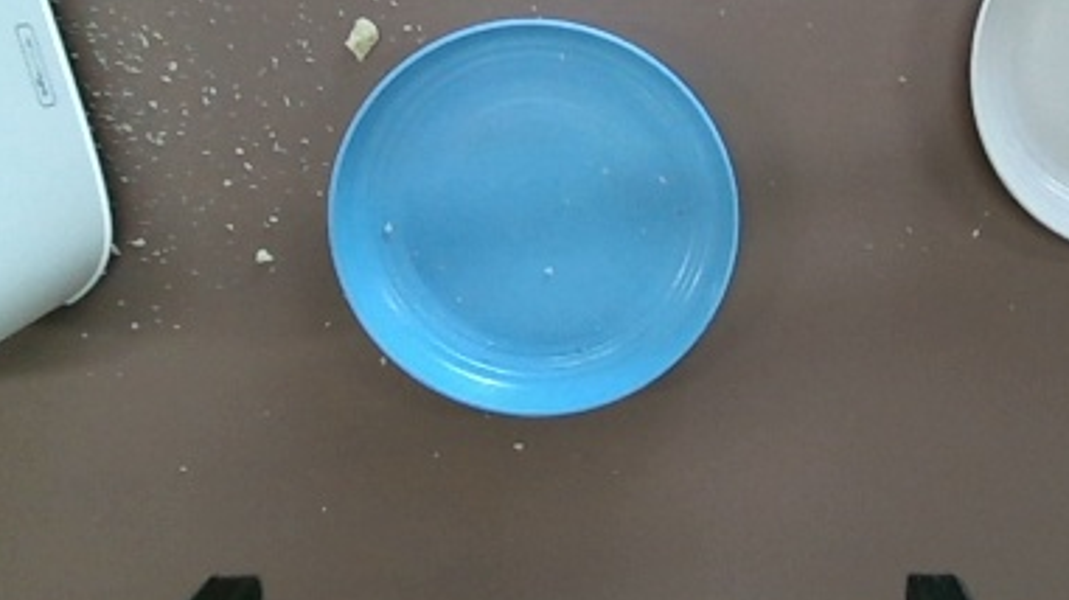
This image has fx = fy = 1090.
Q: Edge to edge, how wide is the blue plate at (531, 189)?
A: roughly 7.8 in
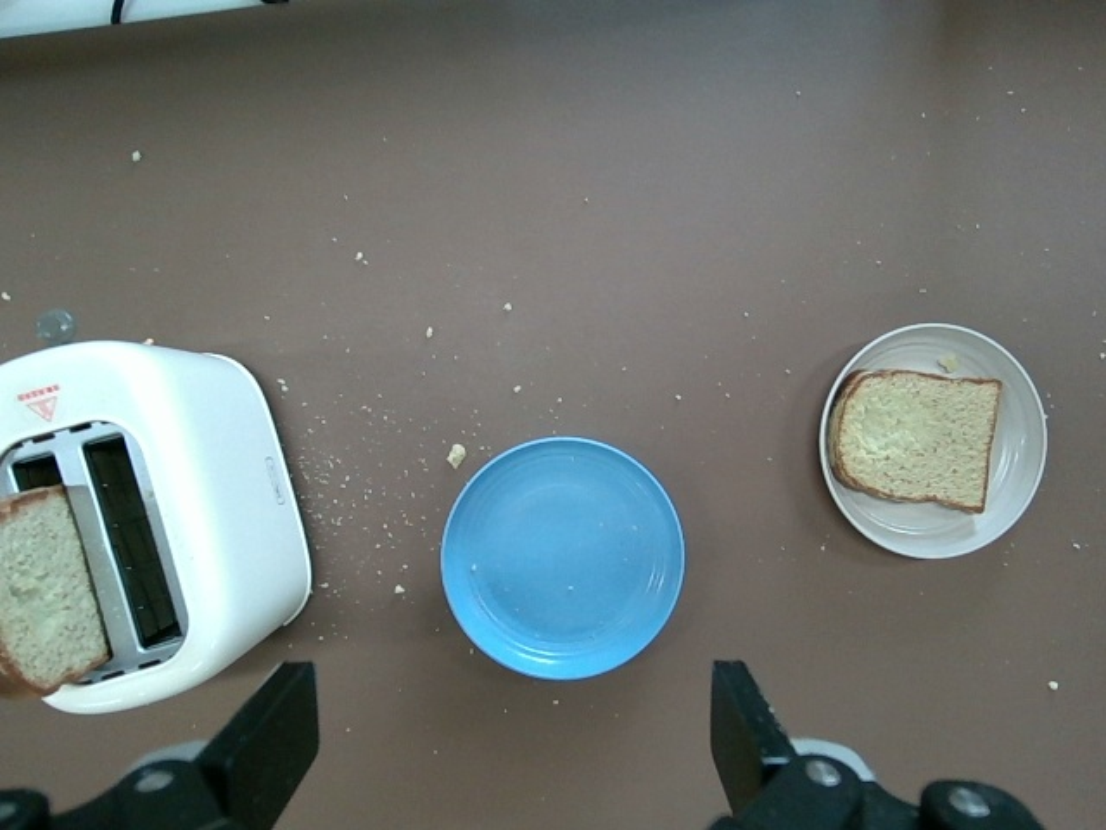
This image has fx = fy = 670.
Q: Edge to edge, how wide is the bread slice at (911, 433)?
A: roughly 5.5 in
